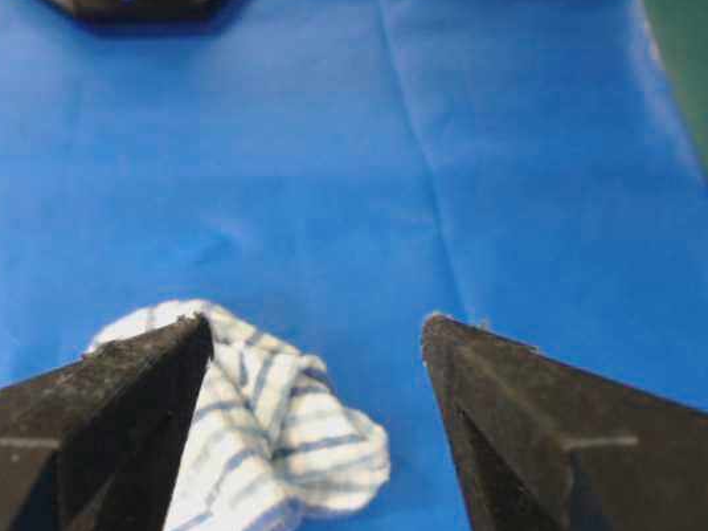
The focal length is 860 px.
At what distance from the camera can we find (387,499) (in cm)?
42.6

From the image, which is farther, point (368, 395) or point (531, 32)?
point (531, 32)

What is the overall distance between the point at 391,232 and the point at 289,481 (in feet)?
0.620

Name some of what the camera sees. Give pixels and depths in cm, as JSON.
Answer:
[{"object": "towel", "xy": [250, 421], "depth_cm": 38.6}]

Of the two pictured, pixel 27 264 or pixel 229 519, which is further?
pixel 27 264

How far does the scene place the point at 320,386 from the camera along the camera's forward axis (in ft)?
1.345

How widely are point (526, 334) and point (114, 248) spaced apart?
247mm

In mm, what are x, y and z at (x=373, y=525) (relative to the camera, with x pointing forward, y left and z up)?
(417, -10, -127)

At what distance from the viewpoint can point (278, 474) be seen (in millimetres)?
401

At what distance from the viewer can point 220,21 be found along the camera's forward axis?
64.5 centimetres

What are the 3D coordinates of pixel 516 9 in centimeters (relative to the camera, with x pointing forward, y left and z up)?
(68.7, -12.7, 20.0)

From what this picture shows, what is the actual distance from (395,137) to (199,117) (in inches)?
5.24

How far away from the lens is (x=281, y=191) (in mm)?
547

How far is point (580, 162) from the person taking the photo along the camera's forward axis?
1.939ft

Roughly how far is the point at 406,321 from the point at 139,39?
0.300 m

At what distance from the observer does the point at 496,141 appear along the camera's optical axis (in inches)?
23.45

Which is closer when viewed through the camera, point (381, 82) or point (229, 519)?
point (229, 519)

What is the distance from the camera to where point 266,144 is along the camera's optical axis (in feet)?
1.874
